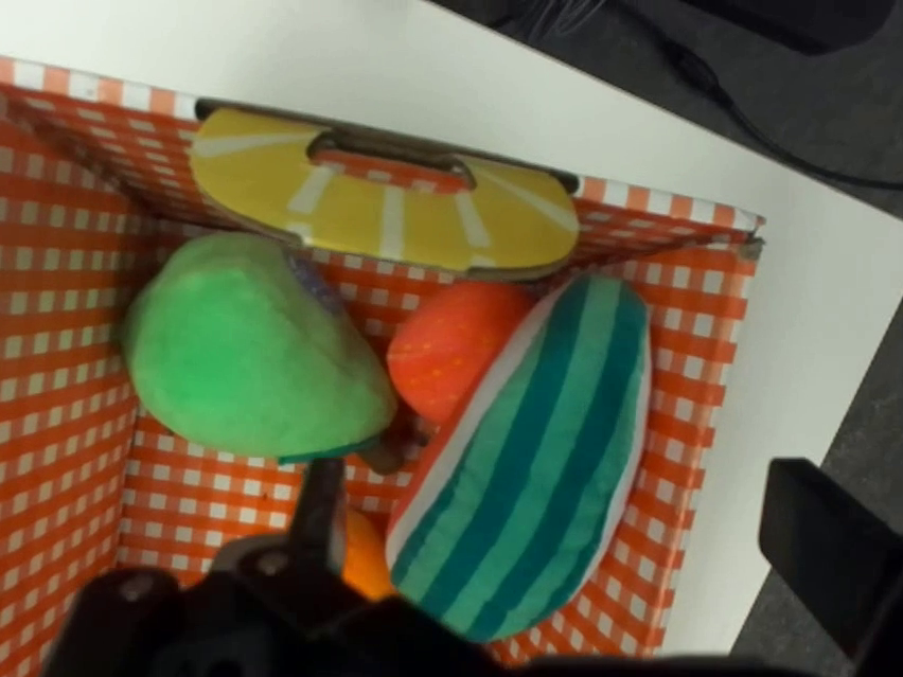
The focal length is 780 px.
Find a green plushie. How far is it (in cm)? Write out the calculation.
Position in the image: (254, 367)
Endpoints: (158, 419), (341, 302)
Span in pixels = √((341 - 158)² + (419 - 302)²) = 217 px
Physical span ≈ 6.2 cm
Depth = focal length · physical span / span in pixels = 780 · 6.2 / 217 = 22.3 cm
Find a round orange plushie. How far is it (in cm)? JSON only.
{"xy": [453, 335], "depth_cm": 22.4}
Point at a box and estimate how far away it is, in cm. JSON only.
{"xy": [66, 491], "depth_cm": 23.0}
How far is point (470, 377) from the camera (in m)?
0.221
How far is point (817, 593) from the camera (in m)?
0.138
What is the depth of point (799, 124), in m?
1.023
